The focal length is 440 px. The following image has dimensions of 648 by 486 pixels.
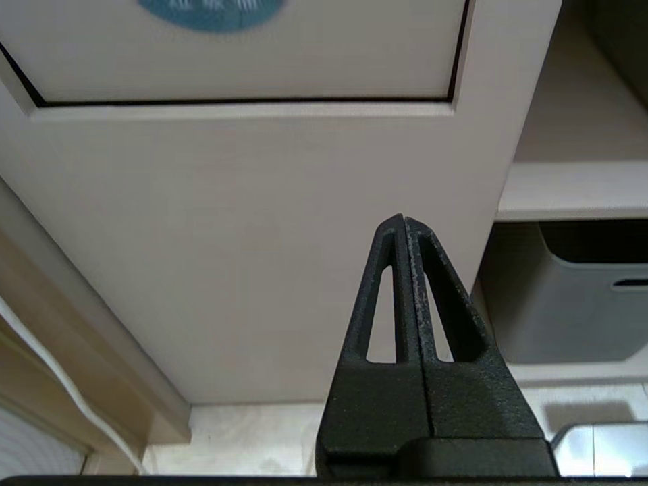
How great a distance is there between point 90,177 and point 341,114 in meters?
0.21

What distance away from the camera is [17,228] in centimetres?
38.5

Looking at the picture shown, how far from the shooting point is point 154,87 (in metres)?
0.32

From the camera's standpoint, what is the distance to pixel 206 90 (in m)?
0.32

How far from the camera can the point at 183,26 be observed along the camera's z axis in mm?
283

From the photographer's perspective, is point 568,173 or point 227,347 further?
point 227,347

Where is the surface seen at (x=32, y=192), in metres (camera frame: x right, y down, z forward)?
(-0.234, -0.041, 0.377)

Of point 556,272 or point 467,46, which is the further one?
point 556,272

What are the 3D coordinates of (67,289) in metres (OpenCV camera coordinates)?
(-0.248, 0.046, 0.450)

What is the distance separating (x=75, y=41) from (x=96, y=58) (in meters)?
0.01

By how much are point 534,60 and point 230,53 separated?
7.89 inches

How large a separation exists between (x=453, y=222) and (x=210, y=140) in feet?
0.72

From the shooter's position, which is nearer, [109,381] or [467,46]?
[467,46]

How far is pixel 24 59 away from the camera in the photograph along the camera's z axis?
12.07 inches

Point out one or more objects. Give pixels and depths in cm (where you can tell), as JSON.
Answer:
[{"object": "blue oval sticker", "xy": [212, 7]}, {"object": "grey basket", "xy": [615, 291], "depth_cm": 52.0}]

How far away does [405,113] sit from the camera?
31.2 centimetres

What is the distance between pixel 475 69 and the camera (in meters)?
0.28

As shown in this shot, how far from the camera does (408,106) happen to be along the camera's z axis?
0.31 meters
